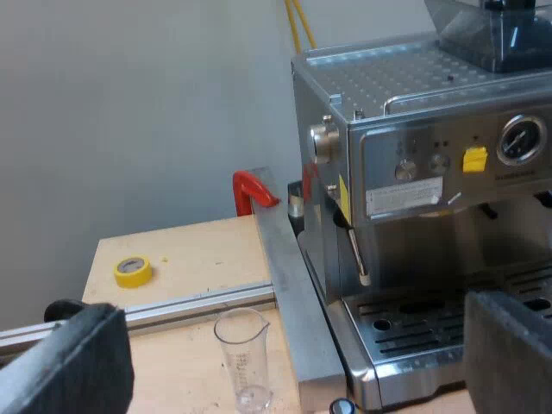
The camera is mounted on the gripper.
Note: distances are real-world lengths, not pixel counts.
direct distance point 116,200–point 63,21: 32.7cm
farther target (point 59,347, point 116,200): Point 116,200
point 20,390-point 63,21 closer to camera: Point 20,390
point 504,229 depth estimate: 63.3cm
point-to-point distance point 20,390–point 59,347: 1.3cm
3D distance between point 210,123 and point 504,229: 56.0cm
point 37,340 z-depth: 68.1cm
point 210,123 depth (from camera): 97.5cm
